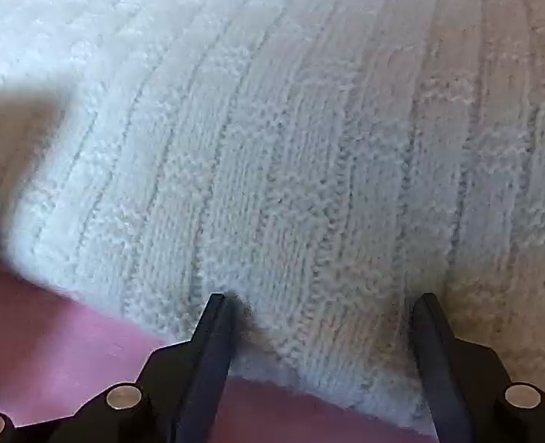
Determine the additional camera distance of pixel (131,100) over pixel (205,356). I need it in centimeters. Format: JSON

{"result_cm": 5.7}

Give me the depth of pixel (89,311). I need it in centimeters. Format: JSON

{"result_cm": 15.3}

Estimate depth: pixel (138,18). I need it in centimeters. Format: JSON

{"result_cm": 18.1}

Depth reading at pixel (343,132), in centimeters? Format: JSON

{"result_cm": 13.0}

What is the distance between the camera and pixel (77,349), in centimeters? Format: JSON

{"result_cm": 14.4}

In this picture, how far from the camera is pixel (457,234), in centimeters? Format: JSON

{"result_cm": 11.6}

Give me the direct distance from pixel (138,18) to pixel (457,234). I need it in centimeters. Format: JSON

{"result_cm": 15.3}

